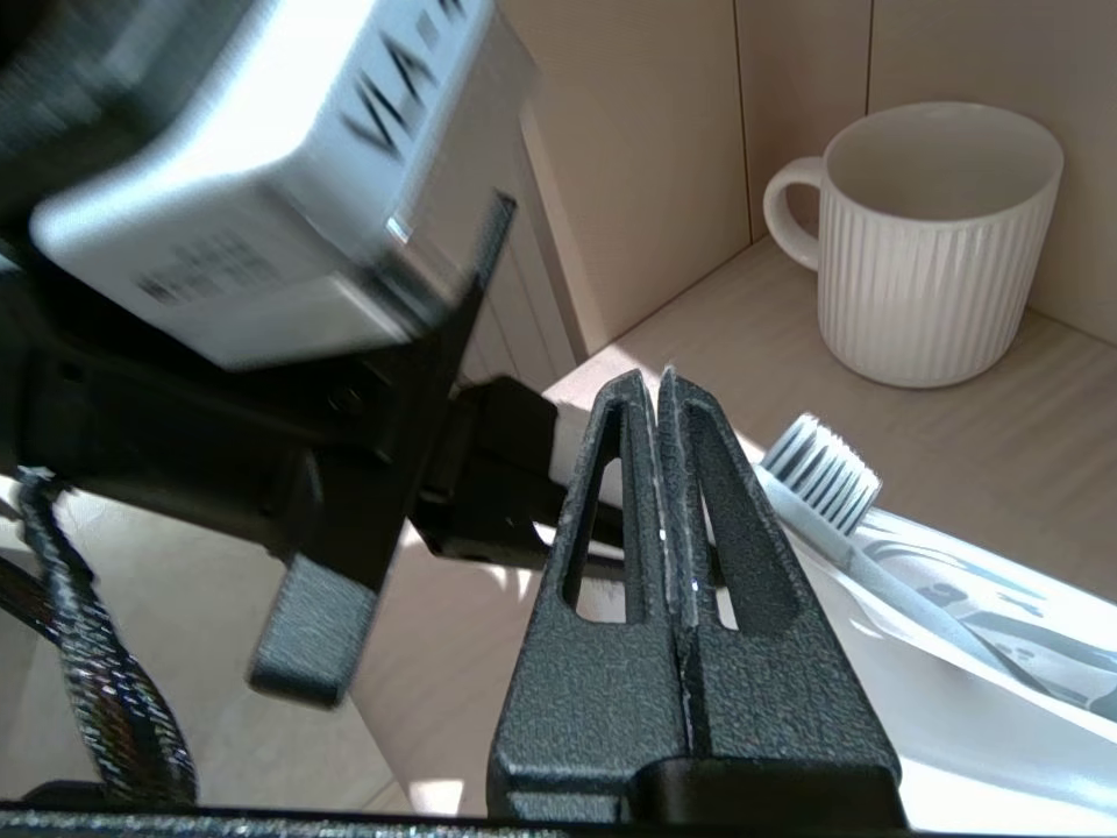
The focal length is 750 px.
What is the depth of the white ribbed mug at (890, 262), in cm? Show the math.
Physical size ~ 12.1 cm
Endpoints: (859, 373), (936, 102)
Size in pixels = sqrt((936 - 859)**2 + (373 - 102)**2) = 282 px
Distance from the camera = focal length * physical size / size in pixels = 750 * 12.1 / 282 = 32.2 cm
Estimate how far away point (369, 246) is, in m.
0.065
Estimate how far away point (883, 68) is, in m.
0.347
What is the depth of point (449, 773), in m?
0.279
